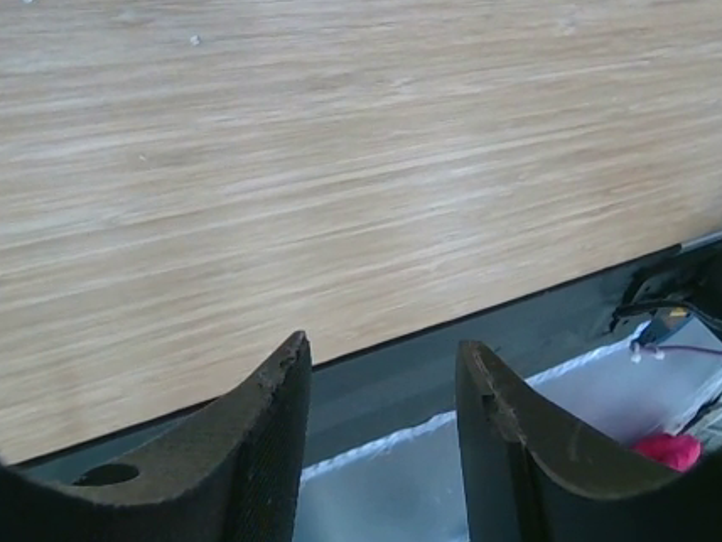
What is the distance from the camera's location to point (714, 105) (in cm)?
36.3

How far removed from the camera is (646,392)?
2.404ft

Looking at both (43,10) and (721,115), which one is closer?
(43,10)

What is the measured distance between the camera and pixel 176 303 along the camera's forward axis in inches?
10.85

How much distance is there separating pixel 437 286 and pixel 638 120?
137mm

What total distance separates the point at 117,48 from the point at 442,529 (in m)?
0.65

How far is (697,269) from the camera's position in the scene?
1.660 feet

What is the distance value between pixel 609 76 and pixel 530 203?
0.249 ft

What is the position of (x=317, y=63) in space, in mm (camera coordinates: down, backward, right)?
(-70, -223, -14)

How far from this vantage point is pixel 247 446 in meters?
0.09

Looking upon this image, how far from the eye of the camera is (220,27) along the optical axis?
19.8 centimetres

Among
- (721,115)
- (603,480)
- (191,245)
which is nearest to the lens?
(603,480)

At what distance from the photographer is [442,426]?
0.50 meters

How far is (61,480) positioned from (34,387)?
72 millimetres

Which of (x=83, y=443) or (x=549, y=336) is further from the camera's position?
(x=549, y=336)

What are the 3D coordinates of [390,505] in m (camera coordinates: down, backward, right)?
(0.204, -0.576, 0.026)

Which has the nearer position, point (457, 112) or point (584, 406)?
point (457, 112)

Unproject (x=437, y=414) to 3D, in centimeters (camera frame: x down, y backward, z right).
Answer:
(10.4, -47.9, 5.6)

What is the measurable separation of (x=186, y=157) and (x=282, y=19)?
5.6cm

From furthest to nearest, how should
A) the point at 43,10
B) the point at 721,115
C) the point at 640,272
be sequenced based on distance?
the point at 640,272
the point at 721,115
the point at 43,10

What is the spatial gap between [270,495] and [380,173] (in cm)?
19.7

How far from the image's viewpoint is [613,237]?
423mm

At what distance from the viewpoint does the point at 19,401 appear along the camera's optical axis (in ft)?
0.90
